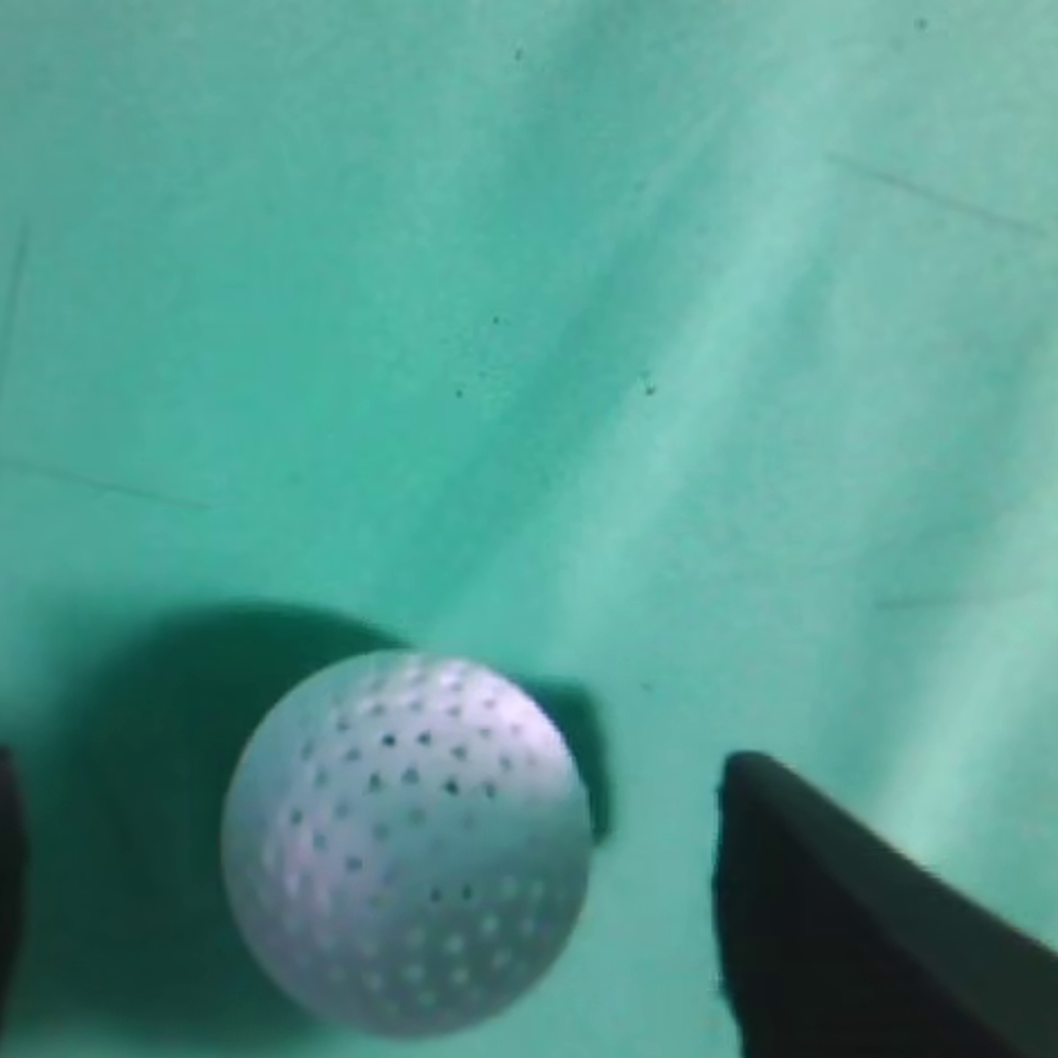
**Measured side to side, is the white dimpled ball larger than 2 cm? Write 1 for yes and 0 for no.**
1

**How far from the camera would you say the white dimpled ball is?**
around 11.2 cm

